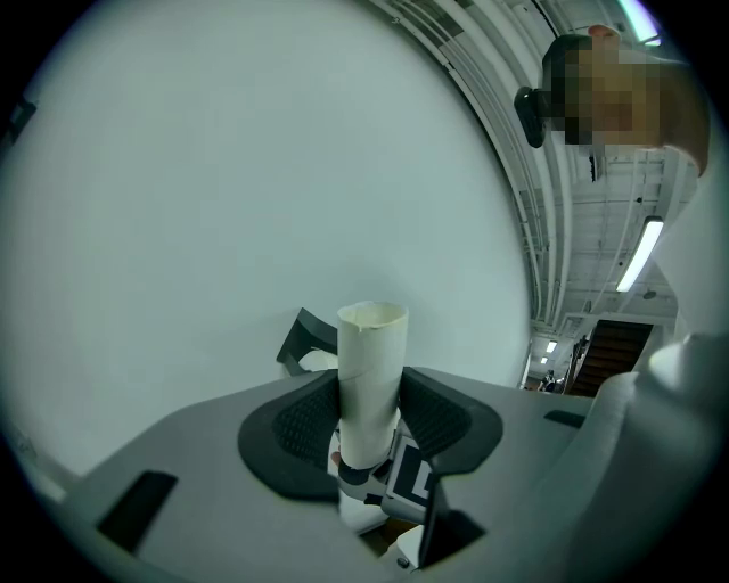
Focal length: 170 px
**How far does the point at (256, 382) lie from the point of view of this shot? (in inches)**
From the viewpoint of this photo, the point at (256, 382) is 8.9 in away.

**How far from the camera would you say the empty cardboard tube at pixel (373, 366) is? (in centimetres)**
The depth of the empty cardboard tube at pixel (373, 366) is 7.7 cm.

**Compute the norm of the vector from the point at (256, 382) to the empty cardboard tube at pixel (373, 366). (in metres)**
In the real scene, the point at (256, 382) and the empty cardboard tube at pixel (373, 366) are separated by 0.256 m, point to point.

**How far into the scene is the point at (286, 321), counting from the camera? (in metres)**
The range from the camera to the point at (286, 321) is 0.252 m.

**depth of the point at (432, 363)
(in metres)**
In this image, the depth of the point at (432, 363) is roughly 0.491 m.

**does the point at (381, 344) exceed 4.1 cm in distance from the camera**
yes

